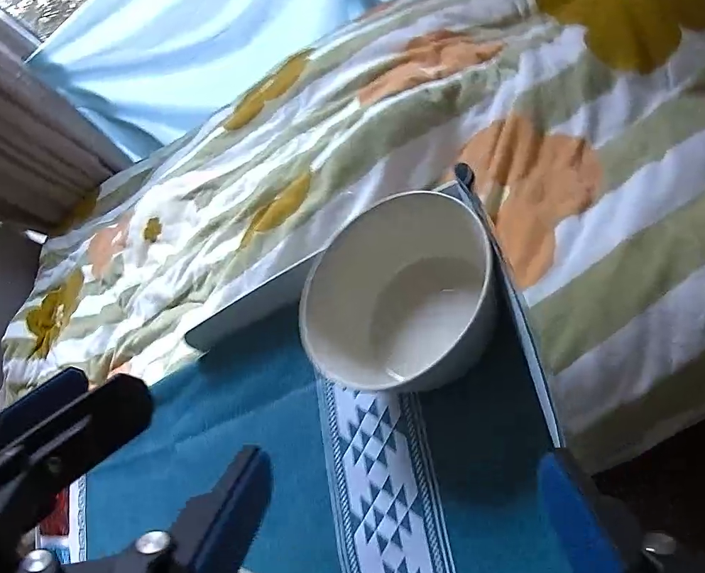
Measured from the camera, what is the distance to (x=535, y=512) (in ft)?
0.586

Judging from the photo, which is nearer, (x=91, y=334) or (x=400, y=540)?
(x=400, y=540)

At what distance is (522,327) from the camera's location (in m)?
0.179

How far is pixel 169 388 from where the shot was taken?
389 mm

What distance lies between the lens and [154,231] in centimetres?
97.7

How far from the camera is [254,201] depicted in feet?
2.635

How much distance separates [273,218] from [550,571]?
0.602 metres

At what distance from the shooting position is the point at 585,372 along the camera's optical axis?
14.43 inches

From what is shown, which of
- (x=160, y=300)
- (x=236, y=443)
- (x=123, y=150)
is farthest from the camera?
(x=123, y=150)

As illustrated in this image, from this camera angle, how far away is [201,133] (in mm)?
1126

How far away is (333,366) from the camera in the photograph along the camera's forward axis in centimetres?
23.2

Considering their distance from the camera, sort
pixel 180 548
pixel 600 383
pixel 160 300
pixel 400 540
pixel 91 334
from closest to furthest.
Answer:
1. pixel 180 548
2. pixel 400 540
3. pixel 600 383
4. pixel 160 300
5. pixel 91 334

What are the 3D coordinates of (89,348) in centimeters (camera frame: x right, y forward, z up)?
(-66.7, 94.1, -13.4)

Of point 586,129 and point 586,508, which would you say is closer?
point 586,508

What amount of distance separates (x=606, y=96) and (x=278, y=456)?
0.567 metres

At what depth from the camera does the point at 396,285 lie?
10.82 inches

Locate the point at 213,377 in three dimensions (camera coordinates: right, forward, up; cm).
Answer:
(-12.1, 35.6, -7.5)

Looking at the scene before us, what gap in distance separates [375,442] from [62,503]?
510 mm

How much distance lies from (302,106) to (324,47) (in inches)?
7.75

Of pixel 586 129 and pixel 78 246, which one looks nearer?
pixel 586 129

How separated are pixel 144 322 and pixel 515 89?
2.742ft

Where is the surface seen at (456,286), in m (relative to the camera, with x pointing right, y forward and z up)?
(0.060, 0.250, 0.000)

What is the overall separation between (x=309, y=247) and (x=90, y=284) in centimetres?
82.7
